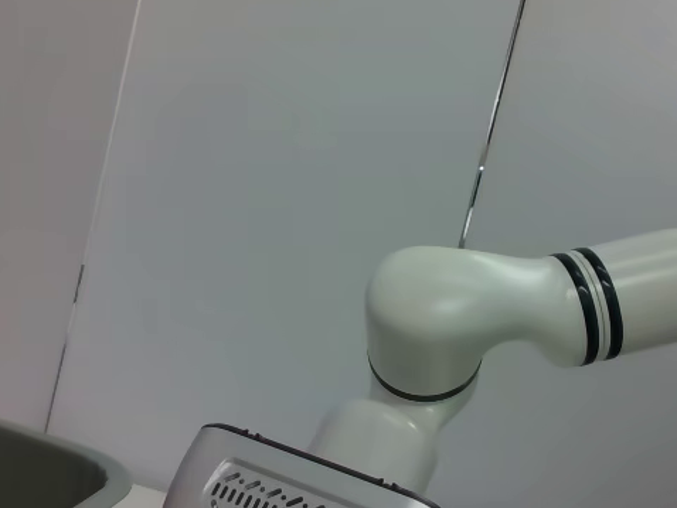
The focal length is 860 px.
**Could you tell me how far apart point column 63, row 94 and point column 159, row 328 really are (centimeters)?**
approximately 26 cm

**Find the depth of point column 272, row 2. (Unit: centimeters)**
approximately 88 cm

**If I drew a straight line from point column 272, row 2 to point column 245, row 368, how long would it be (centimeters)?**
approximately 37 cm

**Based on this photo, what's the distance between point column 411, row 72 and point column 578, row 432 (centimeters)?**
approximately 39 cm

